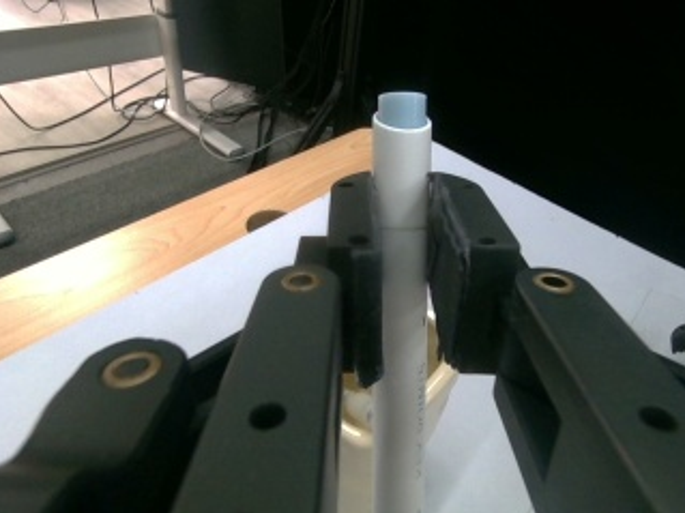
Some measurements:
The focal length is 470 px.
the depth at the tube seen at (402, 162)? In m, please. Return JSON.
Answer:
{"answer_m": 0.104}
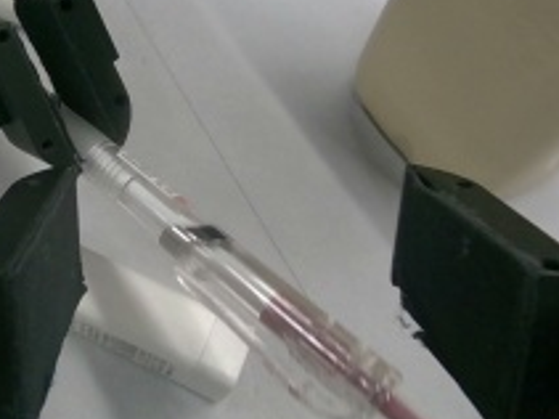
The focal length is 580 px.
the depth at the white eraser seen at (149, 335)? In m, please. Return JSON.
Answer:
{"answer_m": 0.156}
